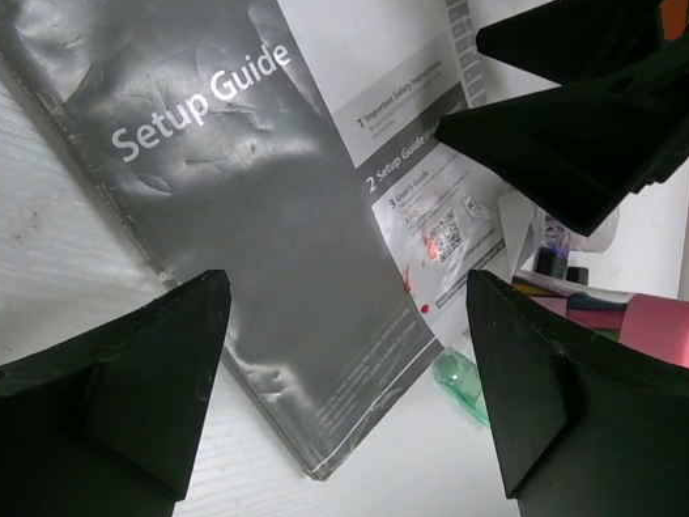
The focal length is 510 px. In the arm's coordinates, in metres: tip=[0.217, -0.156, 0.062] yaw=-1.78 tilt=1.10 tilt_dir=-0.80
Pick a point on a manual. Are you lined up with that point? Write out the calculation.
Manual: pixel (269, 155)
Where the gripper would land if lowered vertically: (239, 264)
Error right in the image ≈ 0.009 m
Error up in the image ≈ 0.040 m
Image right, in the arm's axes = (cos(yaw), sin(yaw)) = (cos(-1.78), sin(-1.78)) = (-0.208, -0.978)
Image up, in the arm's axes = (-sin(yaw), cos(yaw)) = (0.978, -0.208)
Move = error right * image right + error up * image up = 0.009 * (-0.208, -0.978) + 0.040 * (0.978, -0.208) = (0.037, -0.017) m
New position = tip + move = (0.217, -0.156) + (0.037, -0.017) = (0.254, -0.173) m
Length of the move = sqrt(0.037^2 + (-0.017)^2) = 0.041 m
Lined up (within 0.02 m)? 0.041 >= 0.02, so no
